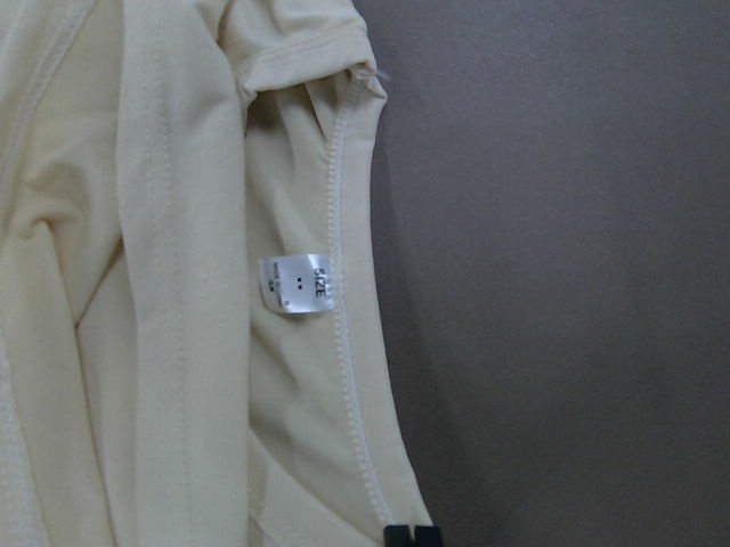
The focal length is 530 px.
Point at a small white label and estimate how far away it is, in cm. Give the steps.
Location: (294, 282)
Opposite edges: (260, 287), (329, 281)
Apparent size = √((329 − 260)² + (287 − 281)²) = 69 px
True size ≈ 2.5 cm
Depth = focal length × true size ÷ apparent size = 530 × 2.5 ÷ 69 = 19.2 cm
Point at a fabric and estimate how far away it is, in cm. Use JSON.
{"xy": [186, 141], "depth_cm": 17.6}
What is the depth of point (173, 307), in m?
0.17
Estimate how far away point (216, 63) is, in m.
0.18
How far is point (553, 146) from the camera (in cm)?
20.1
